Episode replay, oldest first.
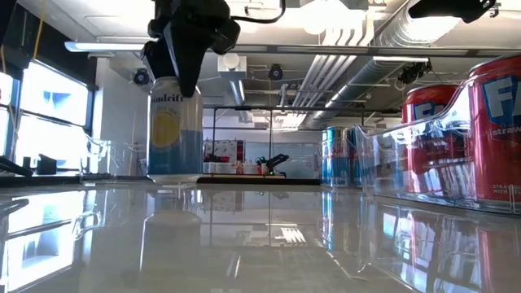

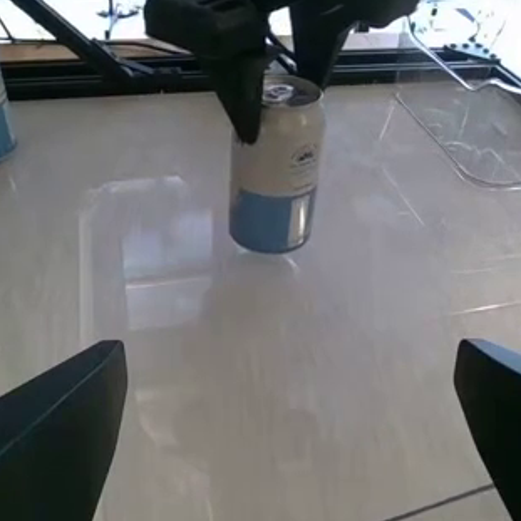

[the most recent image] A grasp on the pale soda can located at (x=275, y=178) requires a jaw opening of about 0.061 m.
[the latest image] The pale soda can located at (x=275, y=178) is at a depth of 0.377 m.
